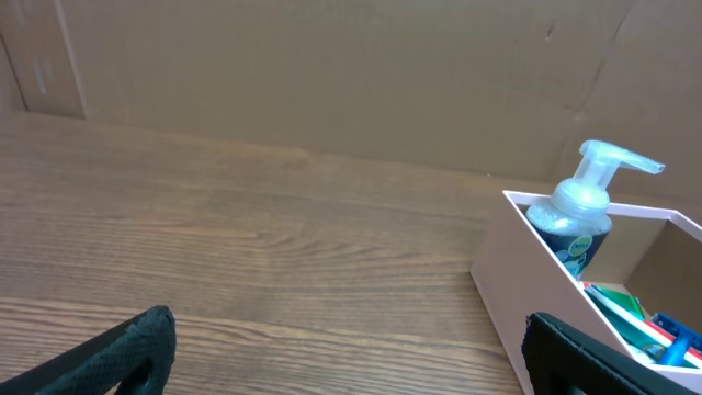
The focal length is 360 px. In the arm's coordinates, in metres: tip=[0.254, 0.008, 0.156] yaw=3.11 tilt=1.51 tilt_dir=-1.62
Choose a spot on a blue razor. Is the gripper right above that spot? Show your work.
Blue razor: at (676, 354)
Where the gripper would land: below the picture
Error right in the picture: about 0.263 m
Error up in the picture: about 0.104 m
Picture right, in the arm's axes = (cos(yaw), sin(yaw)) = (cos(3.11), sin(3.11)) = (-1.000, 0.032)
Picture up, in the arm's axes = (-sin(yaw), cos(yaw)) = (-0.032, -1.000)
Move = error right * picture right + error up * picture up = 0.263 * (-1.000, 0.032) + 0.104 * (-0.032, -1.000) = (-0.266, -0.096) m
Goal = tip + move = (0.254, 0.008) + (-0.266, -0.096) = (-0.012, -0.088) m
Length of the move = sqrt((-0.266)^2 + (-0.096)^2) = 0.283 m
Lined up (within 0.02 m)? 0.283 >= 0.02, so no
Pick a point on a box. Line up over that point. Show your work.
Box: at (647, 262)
Where the gripper would land: below the picture
Error right in the picture: about 0.323 m
Error up in the picture: about 0.213 m
Picture right, in the arm's axes = (cos(yaw), sin(yaw)) = (cos(3.11), sin(3.11)) = (-1.000, 0.032)
Picture up, in the arm's axes = (-sin(yaw), cos(yaw)) = (-0.032, -1.000)
Move = error right * picture right + error up * picture up = 0.323 * (-1.000, 0.032) + 0.213 * (-0.032, -1.000) = (-0.330, -0.203) m
Goal = tip + move = (0.254, 0.008) + (-0.330, -0.203) = (-0.076, -0.195) m
Length of the move = sqrt((-0.330)^2 + (-0.203)^2) = 0.387 m
Lined up already (within 0.02 m)? 0.387 >= 0.02, so no
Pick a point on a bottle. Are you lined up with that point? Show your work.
Bottle: at (572, 223)
Where the gripper would land: below the picture
Error right in the picture: about 0.197 m
Error up in the picture: about 0.182 m
Picture right, in the arm's axes = (cos(yaw), sin(yaw)) = (cos(3.11), sin(3.11)) = (-1.000, 0.032)
Picture up, in the arm's axes = (-sin(yaw), cos(yaw)) = (-0.032, -1.000)
Move = error right * picture right + error up * picture up = 0.197 * (-1.000, 0.032) + 0.182 * (-0.032, -1.000) = (-0.203, -0.176) m
Goal = tip + move = (0.254, 0.008) + (-0.203, -0.176) = (0.051, -0.168) m
Length of the move = sqrt((-0.203)^2 + (-0.176)^2) = 0.269 m
Lined up (within 0.02 m)? 0.269 >= 0.02, so no
